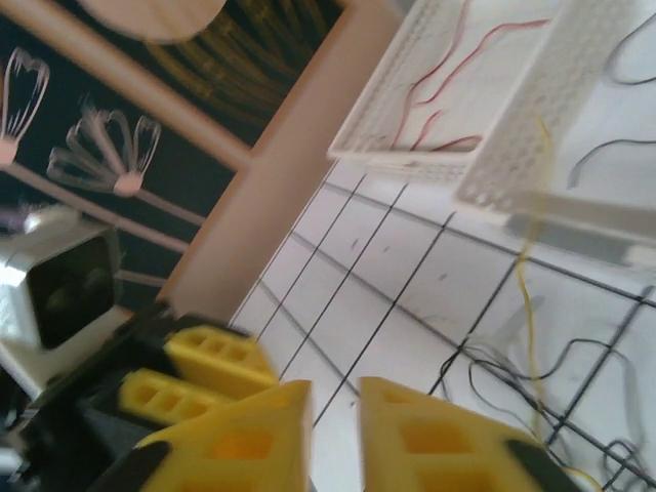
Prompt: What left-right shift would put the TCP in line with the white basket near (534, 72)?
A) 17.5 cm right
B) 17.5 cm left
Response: A

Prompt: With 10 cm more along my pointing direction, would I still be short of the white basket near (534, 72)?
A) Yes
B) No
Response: A

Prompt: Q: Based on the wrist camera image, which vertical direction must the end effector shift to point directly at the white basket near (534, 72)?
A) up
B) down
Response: A

